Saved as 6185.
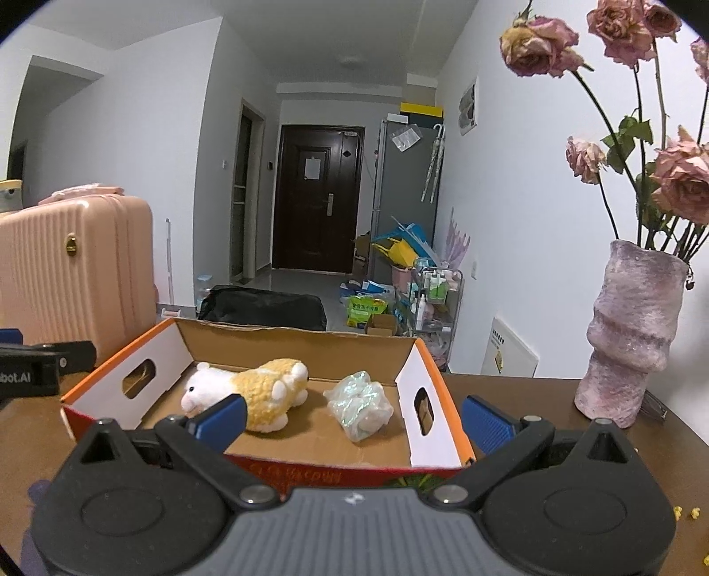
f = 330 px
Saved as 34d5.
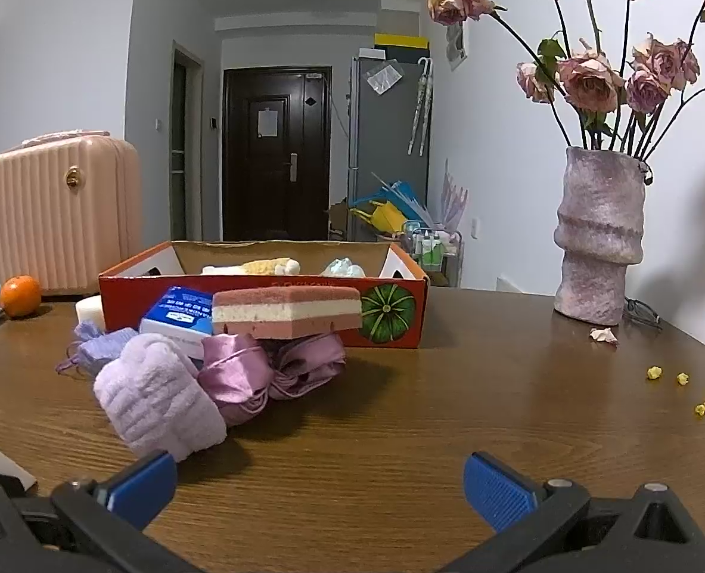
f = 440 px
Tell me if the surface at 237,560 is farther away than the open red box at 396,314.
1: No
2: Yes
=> 1
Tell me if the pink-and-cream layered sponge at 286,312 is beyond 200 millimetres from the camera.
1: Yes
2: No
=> 1
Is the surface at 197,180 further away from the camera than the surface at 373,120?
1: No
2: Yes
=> 2
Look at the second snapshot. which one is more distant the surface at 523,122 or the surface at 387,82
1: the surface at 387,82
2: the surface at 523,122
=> 1
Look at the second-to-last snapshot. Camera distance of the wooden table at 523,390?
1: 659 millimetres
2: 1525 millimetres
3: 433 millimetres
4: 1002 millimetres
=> 3
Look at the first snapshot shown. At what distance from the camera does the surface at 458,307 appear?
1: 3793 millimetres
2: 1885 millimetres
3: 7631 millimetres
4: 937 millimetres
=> 2
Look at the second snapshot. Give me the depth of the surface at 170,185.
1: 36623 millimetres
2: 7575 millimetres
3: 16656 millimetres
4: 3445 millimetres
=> 4
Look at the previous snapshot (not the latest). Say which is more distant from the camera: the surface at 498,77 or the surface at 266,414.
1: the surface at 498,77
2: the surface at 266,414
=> 1
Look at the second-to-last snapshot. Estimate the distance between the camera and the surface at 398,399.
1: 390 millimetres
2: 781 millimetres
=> 1
